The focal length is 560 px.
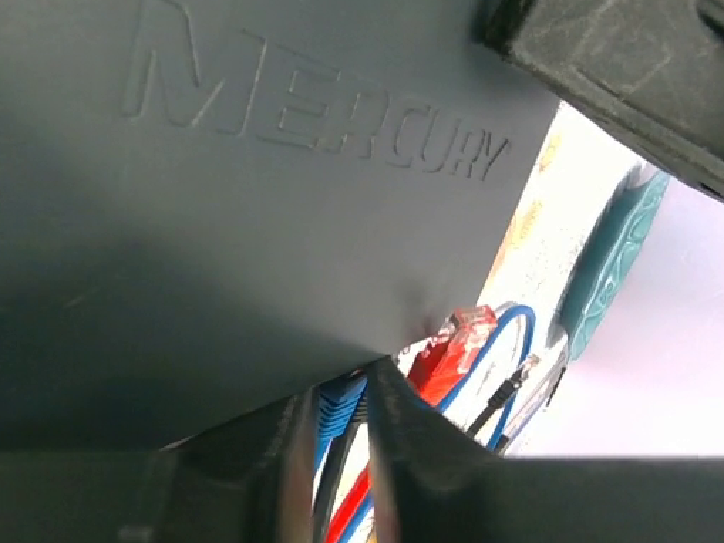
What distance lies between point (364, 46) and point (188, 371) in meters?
0.050

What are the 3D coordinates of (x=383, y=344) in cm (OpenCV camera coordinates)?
(0.5, 1.7, 13.0)

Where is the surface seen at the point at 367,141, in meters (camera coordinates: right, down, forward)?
(0.001, -0.020, 0.087)

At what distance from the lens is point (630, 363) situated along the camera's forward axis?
2.154 feet

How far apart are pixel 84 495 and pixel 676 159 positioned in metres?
0.121

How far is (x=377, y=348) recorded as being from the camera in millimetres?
127

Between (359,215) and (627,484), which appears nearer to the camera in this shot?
(627,484)

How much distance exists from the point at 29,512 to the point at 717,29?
0.127 meters

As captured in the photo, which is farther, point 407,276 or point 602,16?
point 407,276

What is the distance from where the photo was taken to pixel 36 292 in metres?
0.052

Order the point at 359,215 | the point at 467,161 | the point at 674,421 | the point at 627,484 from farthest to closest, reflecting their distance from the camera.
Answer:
the point at 674,421 → the point at 467,161 → the point at 359,215 → the point at 627,484

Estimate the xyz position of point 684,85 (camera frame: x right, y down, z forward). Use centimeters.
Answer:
(6.2, -3.6, 11.0)

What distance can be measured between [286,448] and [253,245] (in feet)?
0.093

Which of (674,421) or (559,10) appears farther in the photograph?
(674,421)

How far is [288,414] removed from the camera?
9.3cm

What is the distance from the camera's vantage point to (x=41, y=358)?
0.182 feet

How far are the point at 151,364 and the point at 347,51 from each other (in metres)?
0.047

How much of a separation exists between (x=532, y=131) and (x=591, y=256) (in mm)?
351

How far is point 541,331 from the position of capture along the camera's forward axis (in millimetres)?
461

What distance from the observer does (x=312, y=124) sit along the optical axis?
74mm

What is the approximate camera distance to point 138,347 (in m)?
0.066

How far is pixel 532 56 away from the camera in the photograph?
98mm

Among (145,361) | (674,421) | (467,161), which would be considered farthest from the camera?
(674,421)
